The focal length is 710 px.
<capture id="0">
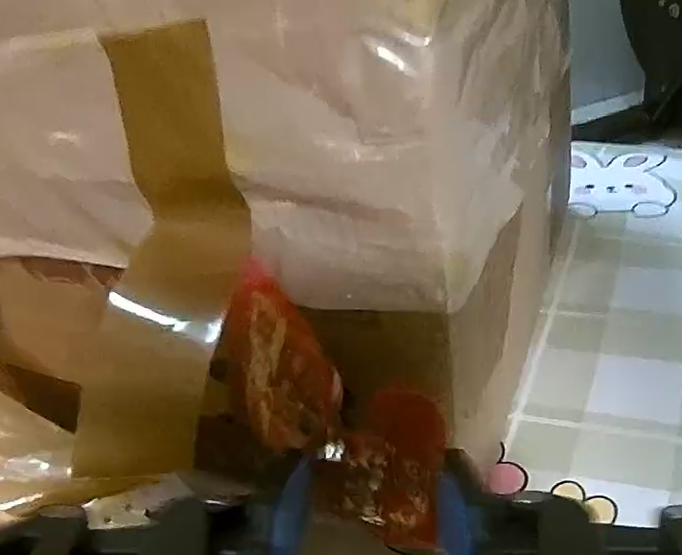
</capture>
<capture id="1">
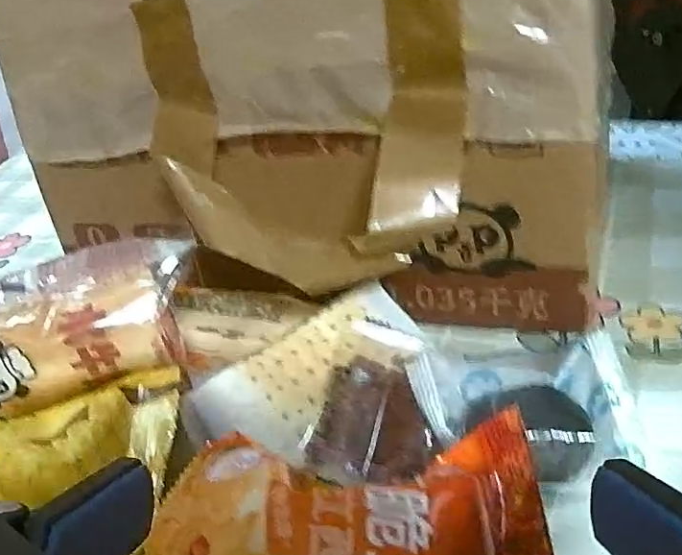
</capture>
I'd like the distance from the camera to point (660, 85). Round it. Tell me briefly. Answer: About 137 cm from the camera.
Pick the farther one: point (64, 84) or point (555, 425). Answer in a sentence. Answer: My answer is point (64, 84).
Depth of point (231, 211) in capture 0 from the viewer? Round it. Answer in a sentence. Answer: That's 16 cm.
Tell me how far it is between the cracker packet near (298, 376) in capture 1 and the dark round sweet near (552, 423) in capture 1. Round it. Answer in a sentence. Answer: They're about 10 cm apart.
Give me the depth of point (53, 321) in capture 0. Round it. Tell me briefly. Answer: About 23 cm from the camera.
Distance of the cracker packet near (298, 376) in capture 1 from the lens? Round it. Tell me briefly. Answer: 27 cm, roughly.
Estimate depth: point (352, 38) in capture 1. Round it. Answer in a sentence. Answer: It's roughly 26 cm from the lens.
